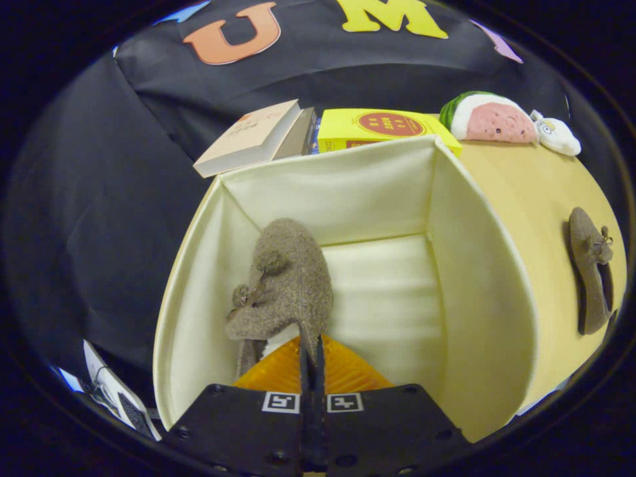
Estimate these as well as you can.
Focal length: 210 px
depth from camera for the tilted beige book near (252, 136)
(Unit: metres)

0.334 metres

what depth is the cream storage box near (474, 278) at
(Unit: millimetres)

109 millimetres

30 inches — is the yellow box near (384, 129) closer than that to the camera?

Yes

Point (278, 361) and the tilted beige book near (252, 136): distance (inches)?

15.3 inches

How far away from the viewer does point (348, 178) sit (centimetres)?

16.4 centimetres

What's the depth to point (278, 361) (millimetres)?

98 millimetres

